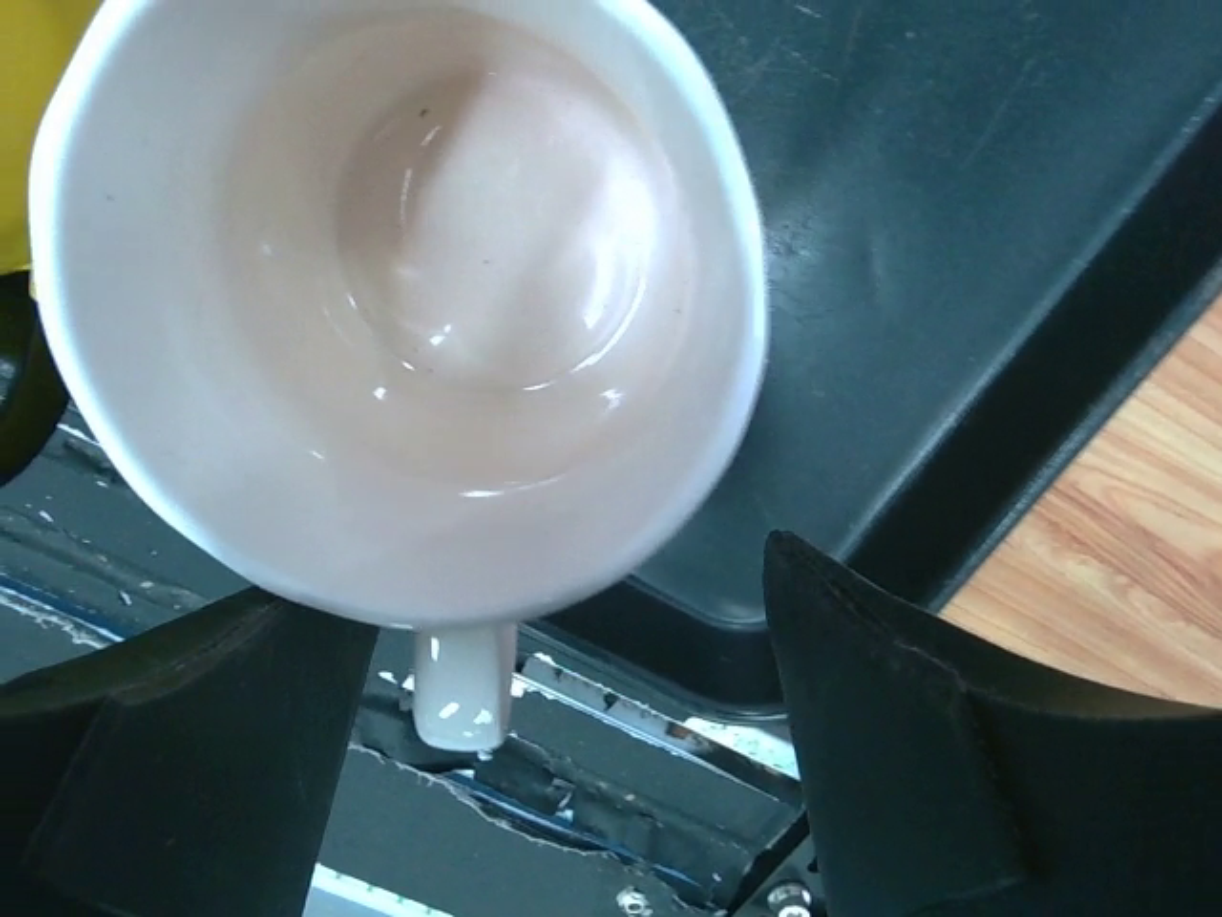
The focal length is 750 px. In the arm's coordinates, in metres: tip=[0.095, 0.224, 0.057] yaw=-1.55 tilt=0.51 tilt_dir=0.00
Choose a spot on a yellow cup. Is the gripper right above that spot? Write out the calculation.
Yellow cup: at (41, 46)
Spot straight below the gripper: (578, 469)
Gap right in the picture ≈ -0.074 m
Gap up in the picture ≈ 0.088 m
Picture right, in the arm's axes = (cos(yaw), sin(yaw)) = (cos(-1.55), sin(-1.55)) = (0.021, -1.000)
Picture up, in the arm's axes = (-sin(yaw), cos(yaw)) = (1.000, 0.021)
Move = gap right × picture right + gap up × picture up = -0.074 × (0.021, -1.000) + 0.088 × (1.000, 0.021) = (0.086, 0.076) m
Goal = tip + move = (0.095, 0.224) + (0.086, 0.076) = (0.181, 0.300) m
Distance to move = √(0.086² + 0.076²) = 0.115 m
Lined up (within 0.02 m)? 0.115 ≥ 0.02, so no
